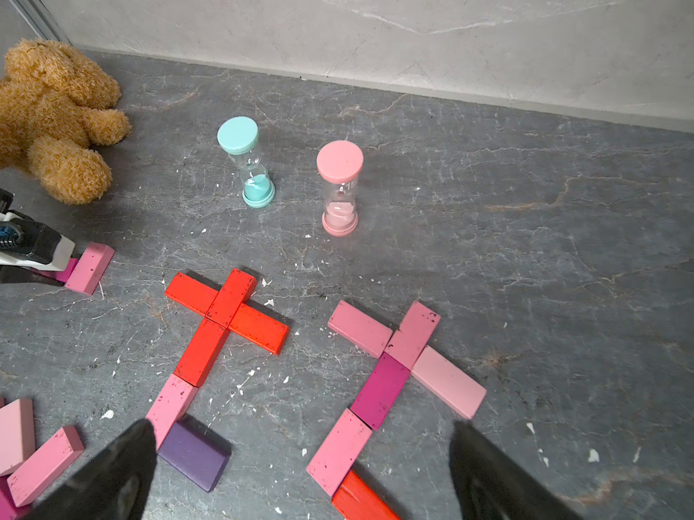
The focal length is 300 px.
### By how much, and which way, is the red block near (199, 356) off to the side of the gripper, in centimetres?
11.1 centimetres left

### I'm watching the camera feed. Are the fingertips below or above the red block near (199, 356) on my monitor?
Below

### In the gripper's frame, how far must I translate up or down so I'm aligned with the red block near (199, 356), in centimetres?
12.6 centimetres down

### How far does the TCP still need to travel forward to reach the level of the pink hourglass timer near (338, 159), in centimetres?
~23.1 centimetres

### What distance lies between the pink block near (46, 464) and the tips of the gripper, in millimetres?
~338 millimetres

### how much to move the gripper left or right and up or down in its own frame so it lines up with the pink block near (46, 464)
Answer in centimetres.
25.0 centimetres left; 19.9 centimetres down

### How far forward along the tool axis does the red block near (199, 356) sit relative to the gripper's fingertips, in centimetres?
~17.1 centimetres

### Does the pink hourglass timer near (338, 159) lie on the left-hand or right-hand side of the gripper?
Right

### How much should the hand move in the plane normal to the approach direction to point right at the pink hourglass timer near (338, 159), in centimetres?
2.7 centimetres right; 4.6 centimetres up

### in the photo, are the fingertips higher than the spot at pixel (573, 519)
Yes

